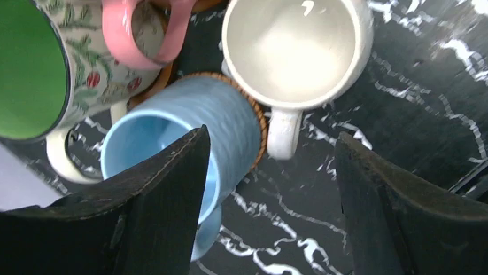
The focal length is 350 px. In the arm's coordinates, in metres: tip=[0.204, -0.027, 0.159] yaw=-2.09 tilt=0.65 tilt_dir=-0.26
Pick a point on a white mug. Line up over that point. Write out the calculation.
White mug: at (297, 54)
Where the gripper would land: (290, 105)
Offset right in the image ≈ 0.000 m
Offset up in the image ≈ 0.026 m
Image right, in the arm's axes = (cos(yaw), sin(yaw)) = (cos(-2.09), sin(-2.09)) = (-0.496, -0.868)
Image up, in the arm's axes = (-sin(yaw), cos(yaw)) = (0.868, -0.496)
Move = offset right × image right + offset up × image up = 0.000 × (-0.496, -0.868) + 0.026 × (0.868, -0.496) = (0.023, -0.013) m
Target = tip + move = (0.204, -0.027) + (0.023, -0.013) = (0.227, -0.040) m
Length of the move = √(0.023² + (-0.013)²) = 0.026 m
Lined up already (within 0.02 m)? 0.026 ≥ 0.02, so no
